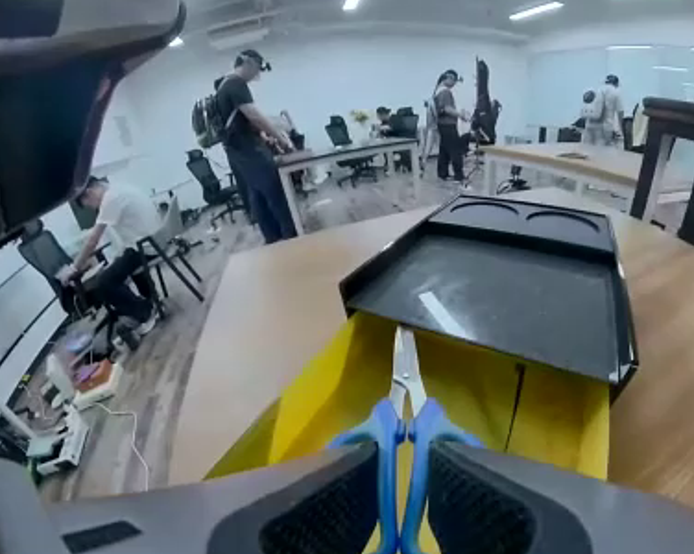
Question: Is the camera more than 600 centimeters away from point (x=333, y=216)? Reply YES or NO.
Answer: NO

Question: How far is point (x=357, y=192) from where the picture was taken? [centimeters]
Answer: 377 centimeters

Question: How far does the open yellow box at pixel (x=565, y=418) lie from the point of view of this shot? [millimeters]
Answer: 142 millimeters

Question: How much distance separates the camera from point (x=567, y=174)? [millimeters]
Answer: 862 millimeters

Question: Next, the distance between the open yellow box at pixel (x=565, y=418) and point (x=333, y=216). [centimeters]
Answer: 299 centimeters

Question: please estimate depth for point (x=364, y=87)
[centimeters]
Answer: 453 centimeters

